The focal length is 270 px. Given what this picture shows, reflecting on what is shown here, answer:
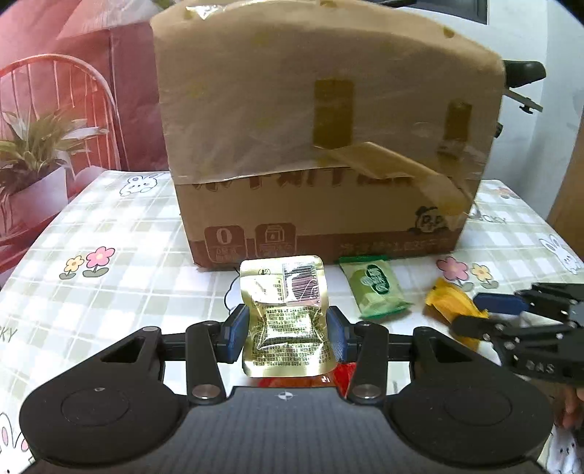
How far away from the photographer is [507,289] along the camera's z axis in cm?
23.0

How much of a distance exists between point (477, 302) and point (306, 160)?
0.668ft

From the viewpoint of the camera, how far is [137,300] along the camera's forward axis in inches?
8.95

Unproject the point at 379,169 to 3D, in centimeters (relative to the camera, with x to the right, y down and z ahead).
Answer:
(6.2, -5.2, 16.8)

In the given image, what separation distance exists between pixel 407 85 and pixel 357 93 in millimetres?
40

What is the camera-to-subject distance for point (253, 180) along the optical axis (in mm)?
200

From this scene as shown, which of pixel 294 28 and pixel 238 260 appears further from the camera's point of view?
pixel 238 260

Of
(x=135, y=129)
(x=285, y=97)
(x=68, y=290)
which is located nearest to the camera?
(x=285, y=97)

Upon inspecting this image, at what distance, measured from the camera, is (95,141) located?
1.413ft

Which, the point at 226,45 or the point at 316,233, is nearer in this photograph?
the point at 226,45

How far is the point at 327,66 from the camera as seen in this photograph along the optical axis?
14.7 cm

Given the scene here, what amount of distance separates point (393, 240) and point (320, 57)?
0.180 m

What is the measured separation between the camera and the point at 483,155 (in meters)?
0.197

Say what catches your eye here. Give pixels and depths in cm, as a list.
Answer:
- gold packet (287, 313): 13.5 cm
- box (321, 146): 18.5 cm

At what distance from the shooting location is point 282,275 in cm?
14.5

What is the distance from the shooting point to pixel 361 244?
0.832 ft

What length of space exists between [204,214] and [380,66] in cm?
17.5

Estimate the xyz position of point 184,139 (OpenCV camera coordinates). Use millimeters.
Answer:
(-72, -77, 173)
